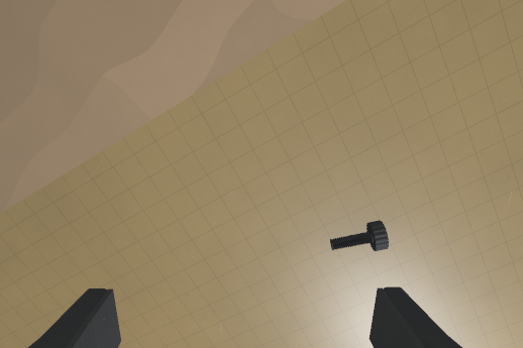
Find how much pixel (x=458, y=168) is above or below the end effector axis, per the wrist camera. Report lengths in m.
up: 0.028
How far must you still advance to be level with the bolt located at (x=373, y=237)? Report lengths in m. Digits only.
0.061
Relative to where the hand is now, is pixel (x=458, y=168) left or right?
right
